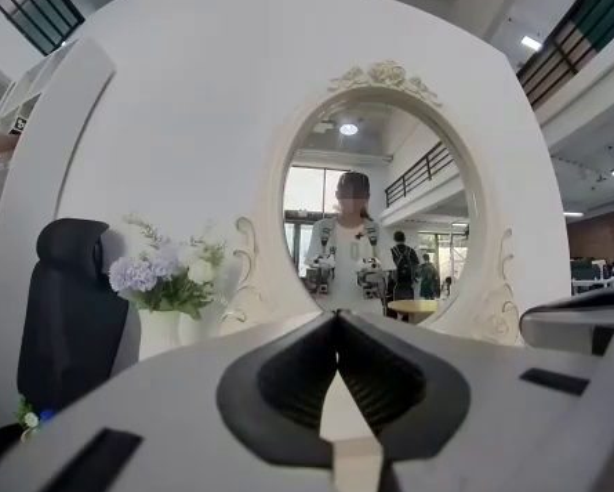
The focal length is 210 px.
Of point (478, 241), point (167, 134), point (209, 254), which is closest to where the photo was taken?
point (209, 254)

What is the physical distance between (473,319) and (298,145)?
1.752ft

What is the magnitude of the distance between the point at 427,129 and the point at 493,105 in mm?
299

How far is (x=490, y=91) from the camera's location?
41.1cm

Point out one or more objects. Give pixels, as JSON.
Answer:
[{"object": "mirror", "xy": [375, 205]}]

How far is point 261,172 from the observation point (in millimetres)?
403

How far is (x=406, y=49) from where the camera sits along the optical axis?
1.390ft

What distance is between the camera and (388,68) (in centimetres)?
38.7

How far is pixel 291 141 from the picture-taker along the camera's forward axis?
0.399 meters

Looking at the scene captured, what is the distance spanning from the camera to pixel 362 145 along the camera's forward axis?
1.418 feet

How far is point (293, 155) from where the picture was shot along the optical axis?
41.3 centimetres

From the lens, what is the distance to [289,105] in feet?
1.358

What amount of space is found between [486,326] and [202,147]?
2.478 ft

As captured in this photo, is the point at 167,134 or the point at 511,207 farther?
the point at 167,134

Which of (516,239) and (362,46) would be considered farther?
(362,46)

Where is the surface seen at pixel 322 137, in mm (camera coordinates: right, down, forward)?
(31, -244, 428)

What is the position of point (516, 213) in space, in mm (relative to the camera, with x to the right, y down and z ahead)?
(528, -61, 374)

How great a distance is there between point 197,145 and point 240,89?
0.601 feet
